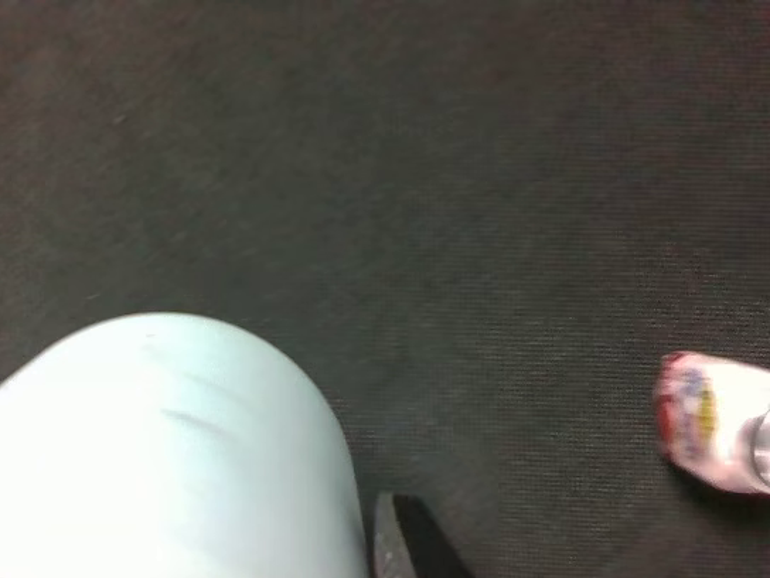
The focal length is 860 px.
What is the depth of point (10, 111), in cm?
32.3
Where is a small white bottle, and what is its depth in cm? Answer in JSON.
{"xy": [714, 427], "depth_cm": 28.0}
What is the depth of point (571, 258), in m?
0.318
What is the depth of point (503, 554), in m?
0.329
